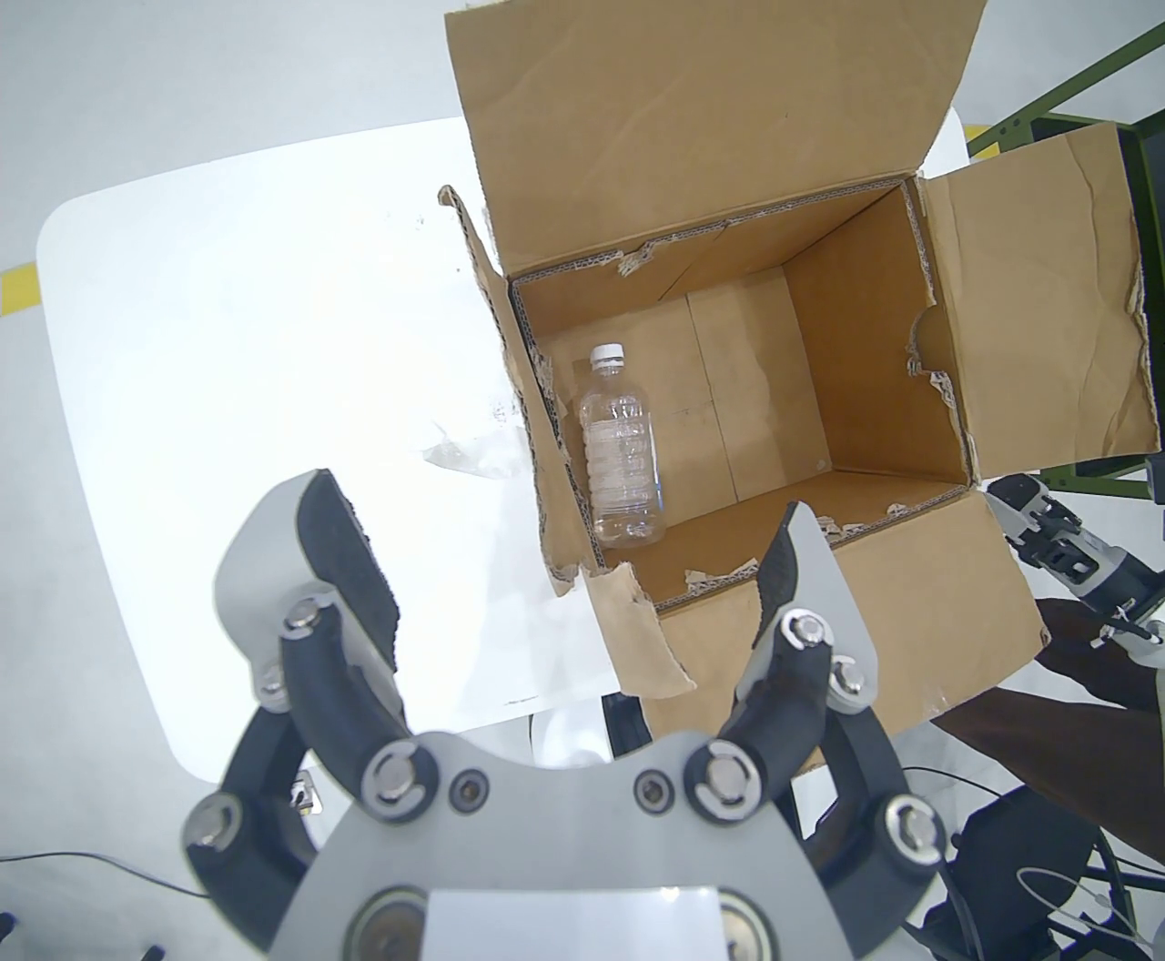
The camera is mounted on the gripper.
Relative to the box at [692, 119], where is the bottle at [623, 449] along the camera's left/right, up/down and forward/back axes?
1.4 centimetres left / 15.7 centimetres down / 17.4 centimetres forward.
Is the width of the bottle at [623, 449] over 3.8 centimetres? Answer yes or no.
Yes.
